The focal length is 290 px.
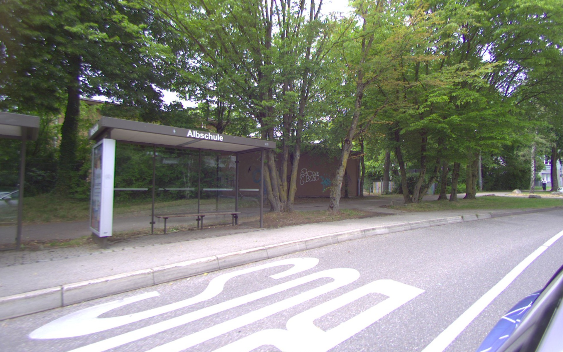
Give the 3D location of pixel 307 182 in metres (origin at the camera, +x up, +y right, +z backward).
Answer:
(-0.74, 2.21, -22.00)

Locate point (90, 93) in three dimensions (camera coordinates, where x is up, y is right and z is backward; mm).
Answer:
(2692, -6614, -10299)

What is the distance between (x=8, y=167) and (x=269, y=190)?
45.1 feet

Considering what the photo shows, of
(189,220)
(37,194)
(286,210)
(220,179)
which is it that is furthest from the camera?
(220,179)

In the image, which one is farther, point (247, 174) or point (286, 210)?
point (247, 174)

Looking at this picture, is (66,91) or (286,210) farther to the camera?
(66,91)

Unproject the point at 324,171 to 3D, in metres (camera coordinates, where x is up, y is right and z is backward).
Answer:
(0.10, 3.68, -23.06)

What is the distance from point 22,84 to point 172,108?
534cm

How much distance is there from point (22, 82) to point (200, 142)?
6502 millimetres

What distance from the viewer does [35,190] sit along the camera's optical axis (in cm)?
1156

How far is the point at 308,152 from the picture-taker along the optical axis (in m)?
18.2

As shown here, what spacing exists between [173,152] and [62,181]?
15.0 feet

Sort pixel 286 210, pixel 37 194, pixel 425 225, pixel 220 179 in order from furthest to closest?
1. pixel 220 179
2. pixel 37 194
3. pixel 286 210
4. pixel 425 225

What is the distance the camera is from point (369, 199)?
19.4m

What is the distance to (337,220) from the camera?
374 inches

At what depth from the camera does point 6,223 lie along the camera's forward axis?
28.9ft

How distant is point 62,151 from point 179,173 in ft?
15.5

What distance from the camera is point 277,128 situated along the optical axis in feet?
34.2

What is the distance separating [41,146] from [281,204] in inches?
495

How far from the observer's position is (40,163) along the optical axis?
1472cm

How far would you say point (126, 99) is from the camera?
10.3 m

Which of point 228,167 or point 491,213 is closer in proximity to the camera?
point 491,213

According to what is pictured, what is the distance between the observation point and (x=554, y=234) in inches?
295
